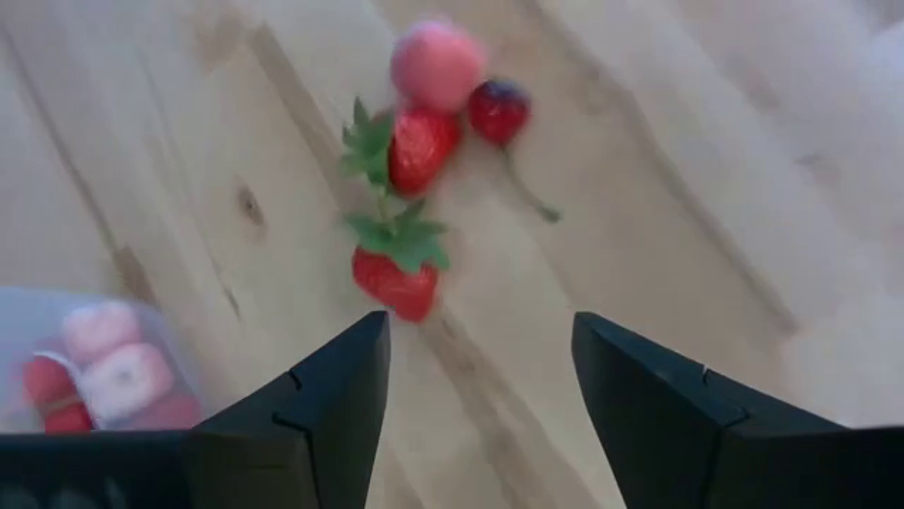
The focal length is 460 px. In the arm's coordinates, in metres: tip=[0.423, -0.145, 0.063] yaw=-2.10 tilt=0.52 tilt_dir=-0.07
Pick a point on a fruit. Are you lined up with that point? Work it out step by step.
Fruit: at (438, 64)
Spot straight below the gripper: (520, 320)
Gap right in the picture ~ -0.025 m
Gap up in the picture ~ 0.088 m
Picture right, in the arm's axes = (cos(yaw), sin(yaw)) = (cos(-2.10), sin(-2.10)) = (-0.505, -0.863)
Picture up, in the arm's axes = (-sin(yaw), cos(yaw)) = (0.863, -0.505)
Move = gap right * picture right + gap up * picture up = -0.025 * (-0.505, -0.863) + 0.088 * (0.863, -0.505) = (0.089, -0.023) m
New position = tip + move = (0.423, -0.145) + (0.089, -0.023) = (0.512, -0.168) m
Length of the move = sqrt(0.089**2 + (-0.023)**2) = 0.092 m
Lined up (within 0.02 m)? 0.092 >= 0.02, so no
